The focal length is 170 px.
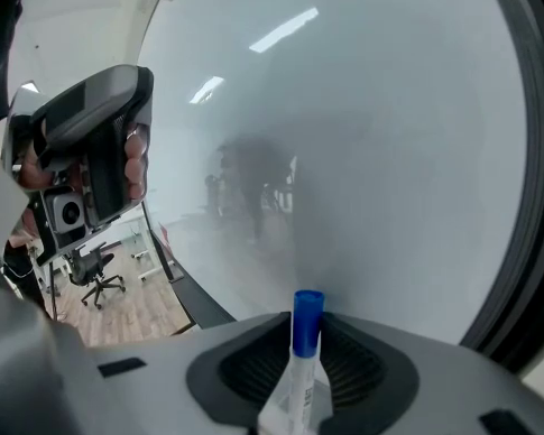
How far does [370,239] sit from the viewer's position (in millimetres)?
74

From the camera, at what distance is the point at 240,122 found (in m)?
0.126

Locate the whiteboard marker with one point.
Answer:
[301, 383]

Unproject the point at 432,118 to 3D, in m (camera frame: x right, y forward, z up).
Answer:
(0.058, 0.042, 0.040)

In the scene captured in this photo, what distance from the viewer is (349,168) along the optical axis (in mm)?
75

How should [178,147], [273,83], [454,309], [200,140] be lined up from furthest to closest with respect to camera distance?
[178,147] > [200,140] > [273,83] > [454,309]

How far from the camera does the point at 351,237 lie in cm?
8.2

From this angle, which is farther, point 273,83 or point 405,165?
point 273,83

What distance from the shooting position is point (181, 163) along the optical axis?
243 mm

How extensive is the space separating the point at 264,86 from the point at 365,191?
9.5 centimetres

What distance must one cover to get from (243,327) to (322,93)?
128 mm

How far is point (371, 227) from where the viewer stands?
0.238 ft

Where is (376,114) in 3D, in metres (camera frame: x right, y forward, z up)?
(0.043, 0.058, 0.045)

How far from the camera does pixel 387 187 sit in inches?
2.48

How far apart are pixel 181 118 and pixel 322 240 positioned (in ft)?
0.815

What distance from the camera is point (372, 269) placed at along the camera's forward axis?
0.076m

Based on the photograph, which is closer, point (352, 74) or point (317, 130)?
point (352, 74)

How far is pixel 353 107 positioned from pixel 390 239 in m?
0.065
